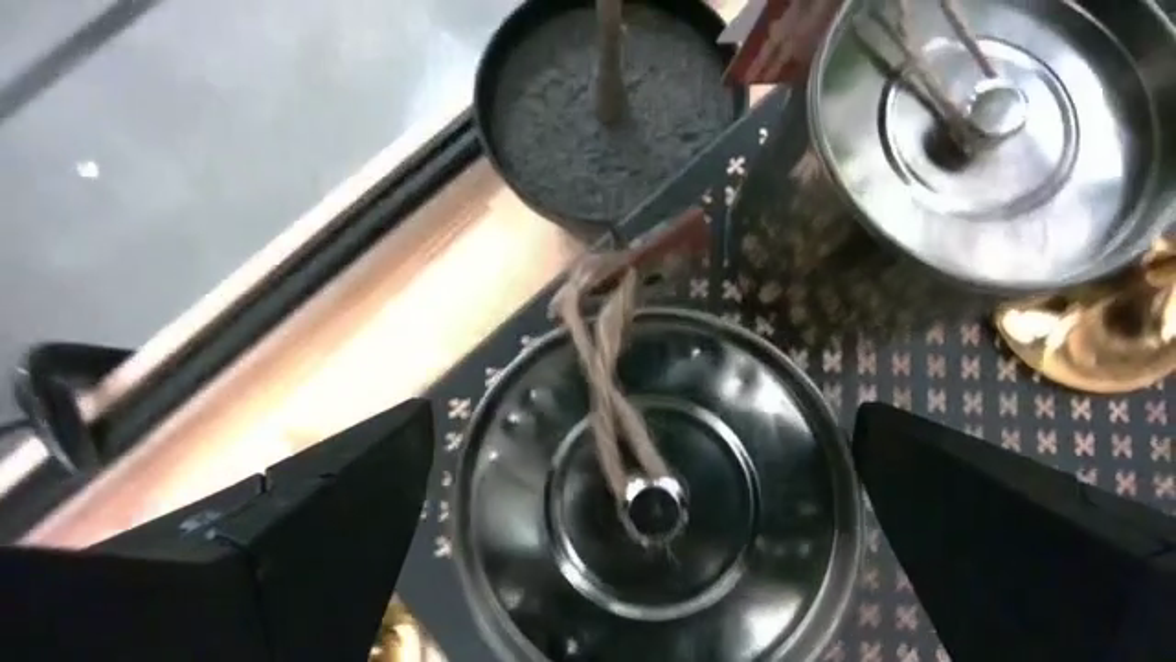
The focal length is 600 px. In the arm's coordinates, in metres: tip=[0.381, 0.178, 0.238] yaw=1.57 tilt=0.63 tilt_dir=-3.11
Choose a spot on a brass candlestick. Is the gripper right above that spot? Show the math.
Brass candlestick: pixel (1092, 337)
Where the gripper would land: (647, 440)
Offset right in the image ≈ 0.144 m
Offset up in the image ≈ 0.039 m
Image right, in the arm's axes = (cos(yaw), sin(yaw)) = (cos(1.57), sin(1.57)) = (0.001, 1.000)
Image up, in the arm's axes = (-sin(yaw), cos(yaw)) = (-1.000, 0.001)
Move = offset right × image right + offset up × image up = 0.144 × (0.001, 1.000) + 0.039 × (-1.000, 0.001) = (-0.039, 0.144) m
Goal = tip + move = (0.381, 0.178) + (-0.039, 0.144) = (0.342, 0.322) m
Distance to move = √((-0.039)² + 0.144²) = 0.149 m
Lined up (within 0.02 m)? 0.149 ≥ 0.02, so no
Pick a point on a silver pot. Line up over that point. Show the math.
Silver pot: pixel (912, 238)
Where the gripper would land: (647, 440)
Offset right in the image ≈ 0.054 m
Offset up in the image ≈ 0.040 m
Image right, in the arm's axes = (cos(yaw), sin(yaw)) = (cos(1.57), sin(1.57)) = (0.001, 1.000)
Image up, in the arm's axes = (-sin(yaw), cos(yaw)) = (-1.000, 0.001)
Move = offset right × image right + offset up × image up = 0.054 × (0.001, 1.000) + 0.040 × (-1.000, 0.001) = (-0.040, 0.054) m
Goal = tip + move = (0.381, 0.178) + (-0.040, 0.054) = (0.341, 0.232) m
Distance to move = √((-0.040)² + 0.054²) = 0.067 m
Lined up to begin with (within 0.02 m)? 0.067 ≥ 0.02, so no
